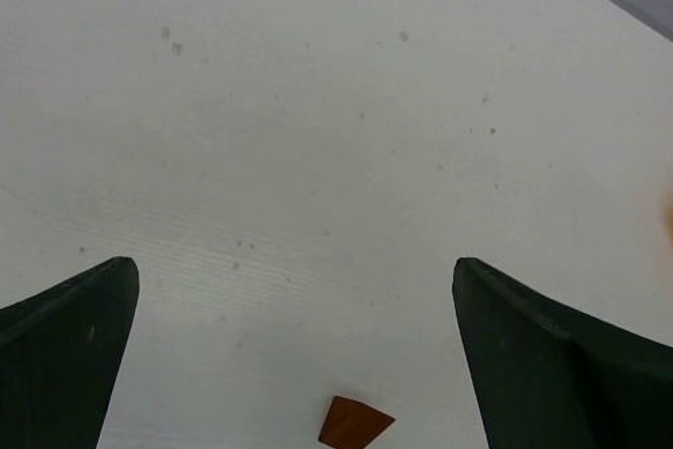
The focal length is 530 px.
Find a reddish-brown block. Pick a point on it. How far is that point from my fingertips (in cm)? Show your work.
Where the fingertips would meet: at (289, 294), depth: about 14.8 cm
Reddish-brown block: at (354, 425), depth: about 32.2 cm
Forward = object depth - fingertip depth = 32.2 - 14.8 = 17.4 cm
Right of the fingertips: about 3.0 cm
Down from the fingertips: about 10.9 cm
Distance = sqrt(forward^2 + right^2 + down^2) = sqrt(17.4^2 + 3.0^2 + 10.9^2) = 20.8 cm
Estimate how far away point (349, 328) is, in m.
0.345
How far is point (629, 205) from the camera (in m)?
0.512
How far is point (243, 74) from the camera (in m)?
0.340
